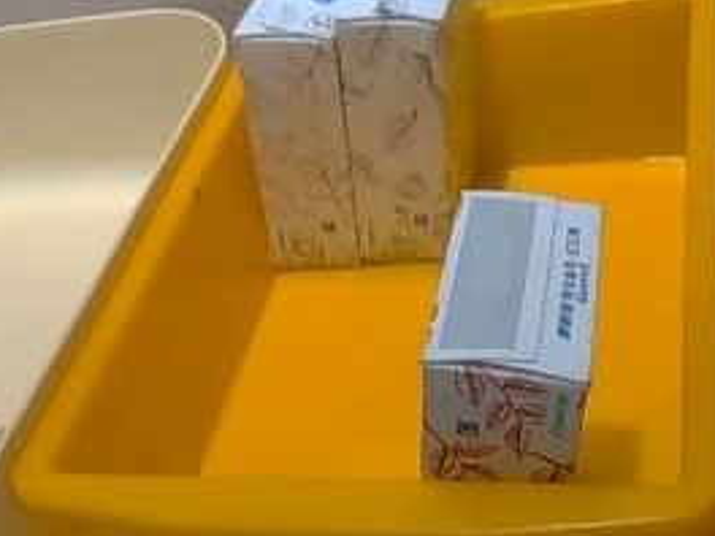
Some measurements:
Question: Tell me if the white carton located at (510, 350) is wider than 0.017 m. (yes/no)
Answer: Yes.

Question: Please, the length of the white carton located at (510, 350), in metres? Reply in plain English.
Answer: Maybe 0.068 m.

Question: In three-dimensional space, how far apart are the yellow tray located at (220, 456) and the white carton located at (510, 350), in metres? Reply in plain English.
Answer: That's roughly 0.166 m.

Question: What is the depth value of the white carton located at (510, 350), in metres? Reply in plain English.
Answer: I'd estimate 0.220 m.

